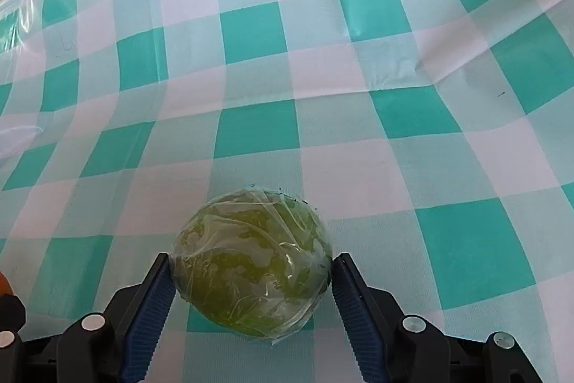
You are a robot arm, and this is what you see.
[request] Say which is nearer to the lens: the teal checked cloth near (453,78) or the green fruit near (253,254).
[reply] The green fruit.
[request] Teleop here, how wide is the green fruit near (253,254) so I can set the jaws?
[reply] 2.1 inches.
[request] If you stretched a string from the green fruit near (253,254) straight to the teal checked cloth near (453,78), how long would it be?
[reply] 8.4 inches.
